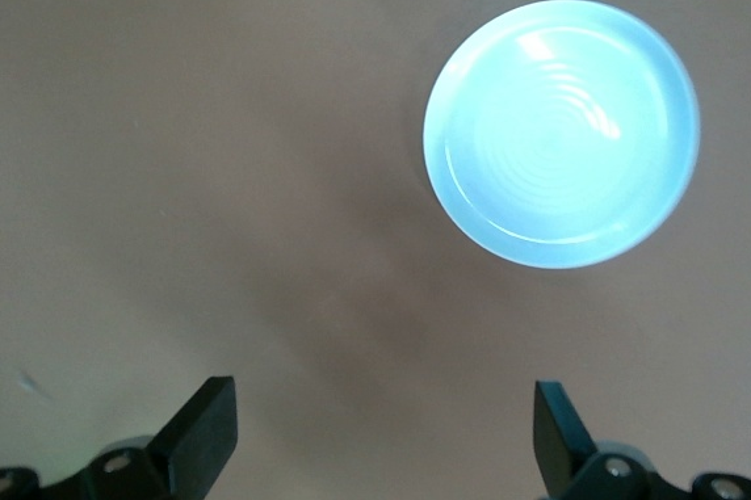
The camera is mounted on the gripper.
Operator: Would the pale blue plate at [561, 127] remain out ahead of the end effector after it moves 12 cm forward?
Robot: yes
Operator: How far apart sideways are the gripper tips and the pale blue plate, and in what direction?
Robot: right 11.2 cm
Operator: In the wrist cam, what up/down offset separates the end effector's pointing axis from the pale blue plate?
Robot: up 9.3 cm
